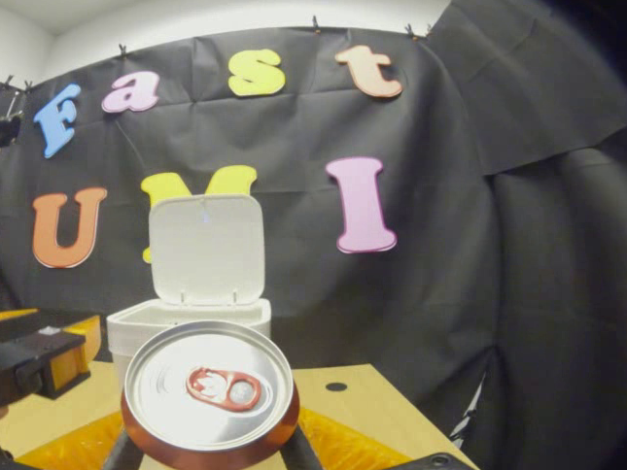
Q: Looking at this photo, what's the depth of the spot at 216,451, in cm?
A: 7.1 centimeters
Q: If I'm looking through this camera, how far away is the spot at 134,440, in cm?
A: 7.2 centimeters
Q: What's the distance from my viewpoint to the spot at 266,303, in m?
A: 0.479 meters
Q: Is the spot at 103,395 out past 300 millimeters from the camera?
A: Yes
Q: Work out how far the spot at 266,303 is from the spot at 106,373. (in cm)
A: 59.2 centimeters
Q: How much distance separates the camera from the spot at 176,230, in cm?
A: 47.9 centimeters
